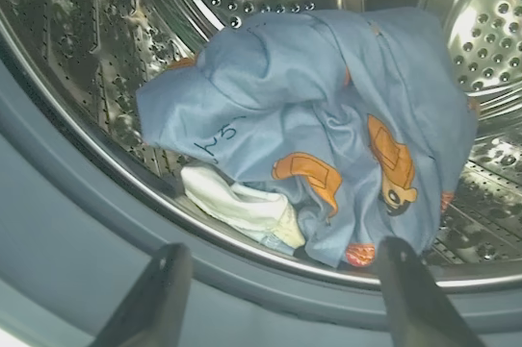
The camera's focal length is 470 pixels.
breadth of the clothes: 11cm
the clothes z-depth: 20cm
the clothes length estimate: 16cm
